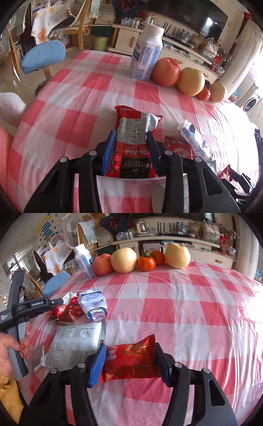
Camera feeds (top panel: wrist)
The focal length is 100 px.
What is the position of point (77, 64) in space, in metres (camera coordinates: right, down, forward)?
(-0.150, -0.119, 0.227)

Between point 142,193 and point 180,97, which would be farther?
point 180,97

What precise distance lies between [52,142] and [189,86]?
0.304 meters

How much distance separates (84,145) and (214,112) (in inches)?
14.19

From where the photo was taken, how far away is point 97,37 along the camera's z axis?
1.027 m

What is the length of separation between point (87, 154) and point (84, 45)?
1678 mm

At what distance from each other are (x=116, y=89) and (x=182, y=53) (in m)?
1.316

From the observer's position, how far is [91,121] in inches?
5.77

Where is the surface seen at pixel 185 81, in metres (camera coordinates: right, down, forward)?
(0.133, -0.067, 0.223)

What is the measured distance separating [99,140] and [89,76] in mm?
151

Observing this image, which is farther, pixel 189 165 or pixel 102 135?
pixel 102 135

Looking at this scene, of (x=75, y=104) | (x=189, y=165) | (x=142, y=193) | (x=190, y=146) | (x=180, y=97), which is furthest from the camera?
(x=180, y=97)

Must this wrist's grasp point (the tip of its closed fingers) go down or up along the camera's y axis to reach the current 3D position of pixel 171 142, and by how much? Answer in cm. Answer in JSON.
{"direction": "down", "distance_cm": 1.9}

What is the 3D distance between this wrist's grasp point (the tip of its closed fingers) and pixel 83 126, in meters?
0.074

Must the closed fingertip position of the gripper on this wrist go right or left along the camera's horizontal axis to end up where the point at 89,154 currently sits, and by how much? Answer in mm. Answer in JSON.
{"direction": "left", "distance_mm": 36}

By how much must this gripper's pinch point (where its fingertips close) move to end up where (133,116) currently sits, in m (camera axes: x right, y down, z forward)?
(0.001, -0.023, 0.012)

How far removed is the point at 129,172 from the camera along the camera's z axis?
0.099 m

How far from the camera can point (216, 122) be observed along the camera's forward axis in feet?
0.732

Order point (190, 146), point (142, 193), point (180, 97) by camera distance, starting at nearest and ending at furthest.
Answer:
point (142, 193), point (190, 146), point (180, 97)

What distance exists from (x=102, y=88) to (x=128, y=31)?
1120mm

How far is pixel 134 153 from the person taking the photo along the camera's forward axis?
0.110 meters

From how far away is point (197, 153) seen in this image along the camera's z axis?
127mm

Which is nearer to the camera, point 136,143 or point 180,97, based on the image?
point 136,143

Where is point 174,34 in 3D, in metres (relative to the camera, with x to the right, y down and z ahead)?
(0.627, -1.086, 1.093)

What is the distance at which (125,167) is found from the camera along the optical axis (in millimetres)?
102

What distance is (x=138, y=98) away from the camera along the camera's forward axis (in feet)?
0.653

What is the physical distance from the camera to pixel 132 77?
0.233 m
